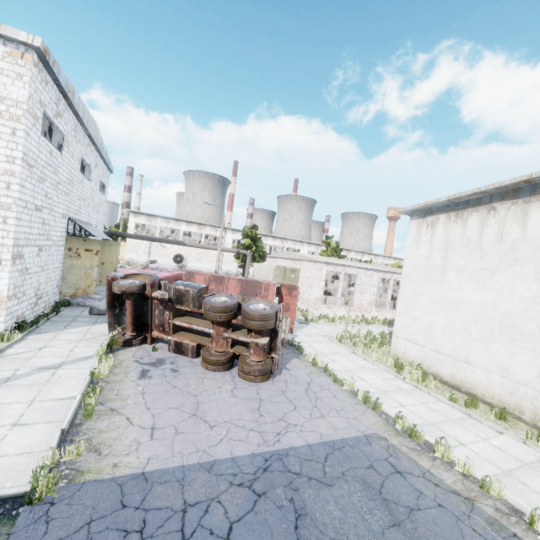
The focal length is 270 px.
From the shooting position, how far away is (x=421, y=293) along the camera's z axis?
13484mm

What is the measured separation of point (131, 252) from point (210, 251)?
46.2ft

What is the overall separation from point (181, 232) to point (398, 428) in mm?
49339

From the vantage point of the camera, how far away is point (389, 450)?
22.8ft

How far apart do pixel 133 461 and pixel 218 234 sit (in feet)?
165

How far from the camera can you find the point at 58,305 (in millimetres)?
15383

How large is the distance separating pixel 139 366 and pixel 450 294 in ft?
43.6

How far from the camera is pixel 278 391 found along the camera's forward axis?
9.32 meters

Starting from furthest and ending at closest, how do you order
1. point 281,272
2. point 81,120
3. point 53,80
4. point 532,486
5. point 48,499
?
point 281,272 → point 81,120 → point 53,80 → point 532,486 → point 48,499

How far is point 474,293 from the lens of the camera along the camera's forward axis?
37.0 ft

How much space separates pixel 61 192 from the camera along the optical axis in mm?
14562

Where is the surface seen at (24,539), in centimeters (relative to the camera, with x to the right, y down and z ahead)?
(-351, 385, 385)

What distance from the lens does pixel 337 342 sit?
1617cm

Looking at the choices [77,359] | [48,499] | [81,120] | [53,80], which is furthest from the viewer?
[81,120]

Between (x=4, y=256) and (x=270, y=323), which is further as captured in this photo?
(x=4, y=256)

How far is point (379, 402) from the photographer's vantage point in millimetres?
8844

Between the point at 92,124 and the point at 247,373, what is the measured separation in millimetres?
18907

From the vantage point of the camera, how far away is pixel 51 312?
1440cm

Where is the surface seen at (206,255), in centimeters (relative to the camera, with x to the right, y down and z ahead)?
(-1261, -292, 5344)

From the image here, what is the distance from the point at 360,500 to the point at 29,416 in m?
7.60

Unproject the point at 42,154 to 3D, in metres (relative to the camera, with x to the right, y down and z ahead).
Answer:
(-9.97, -5.05, 11.84)

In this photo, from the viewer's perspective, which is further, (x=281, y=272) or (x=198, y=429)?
(x=281, y=272)
